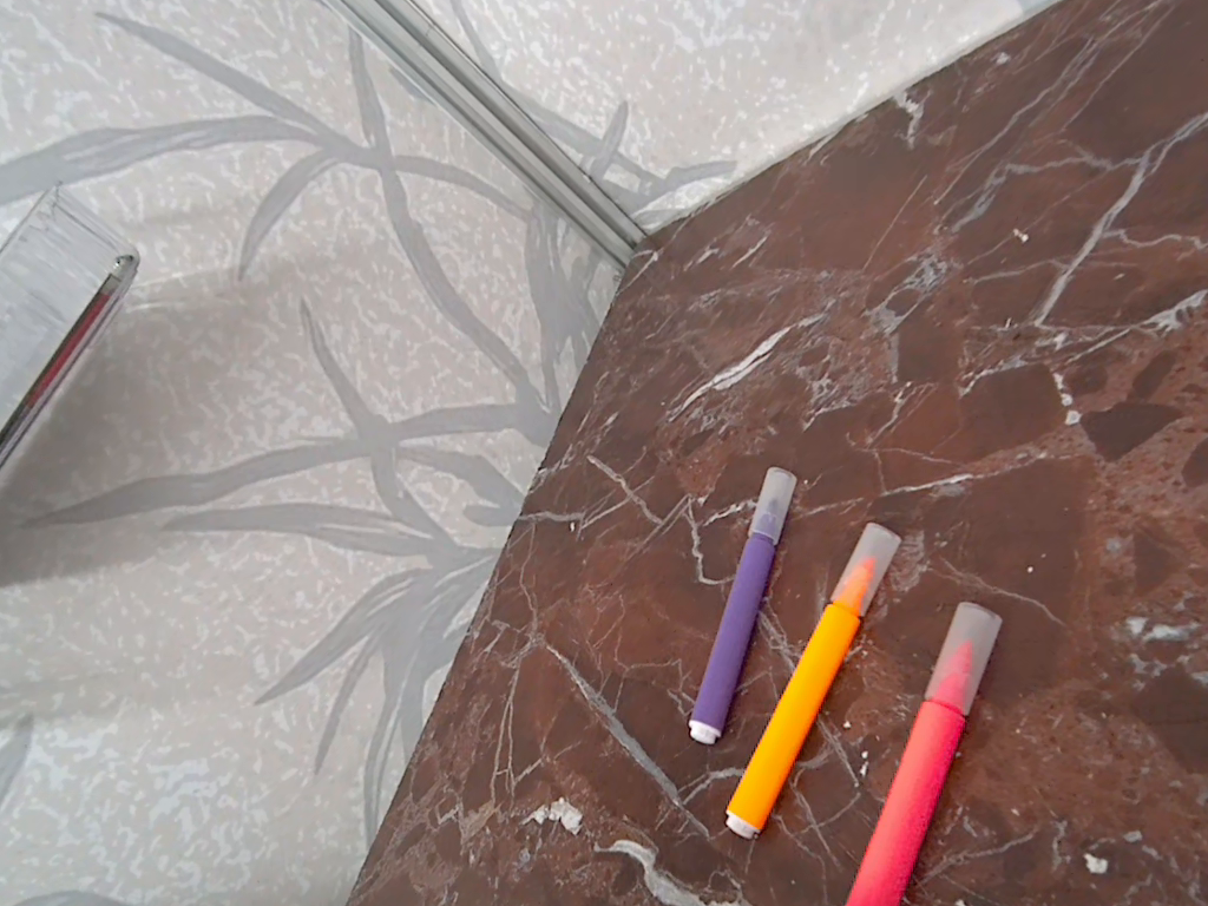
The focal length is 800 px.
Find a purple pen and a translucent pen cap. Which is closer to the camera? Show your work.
Purple pen: pixel (726, 663), depth: about 38.0 cm
Translucent pen cap: pixel (867, 565), depth: about 34.1 cm
Comparison: 34.1 < 38.0
Answer: translucent pen cap
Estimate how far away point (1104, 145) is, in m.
0.35
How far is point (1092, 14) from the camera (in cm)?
40.0
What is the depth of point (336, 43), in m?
0.65
